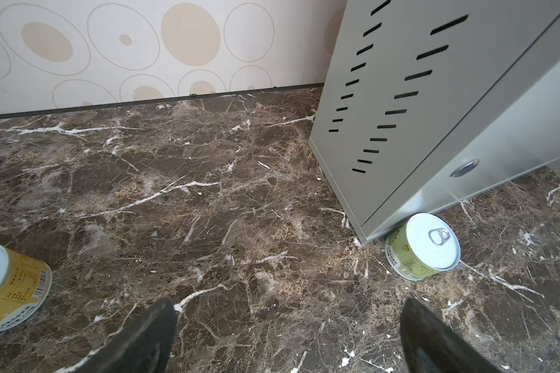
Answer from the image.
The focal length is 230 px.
> What's the sideways correction so the jaws line up with the green tin near <422, 246>? Measure in m.
right by 0.184
> What is the remaining forward travel for the fingers to reach the green tin near <422, 246>? Measure in m. Digits only.
0.172
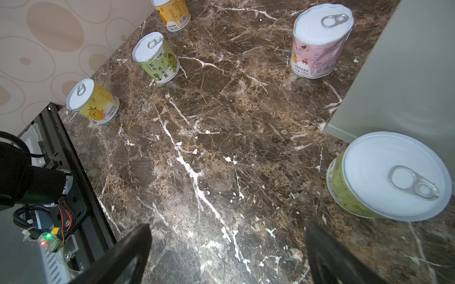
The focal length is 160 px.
> What's the sideways correction so the jaws line up with the green can near <389, 177>? Measure in m.
right by 0.148
> What is the remaining forward travel for the fingers to reach the green can near <389, 177>? Measure in m. Digits only.
0.051
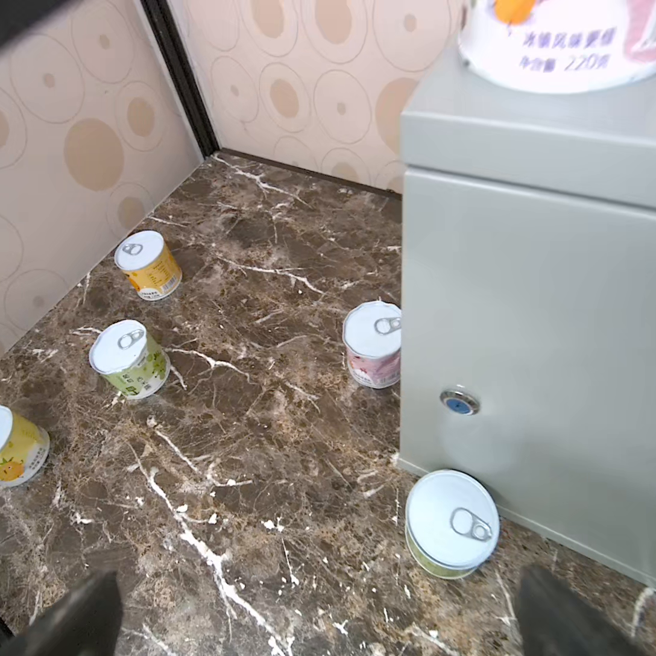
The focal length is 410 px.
> What's the sideways correction so the jaws line up with the pink can? Measure in m.
right by 0.065
> What is the remaining forward travel for the fingers to reach the pink can? Measure in m. Digits only.
0.339
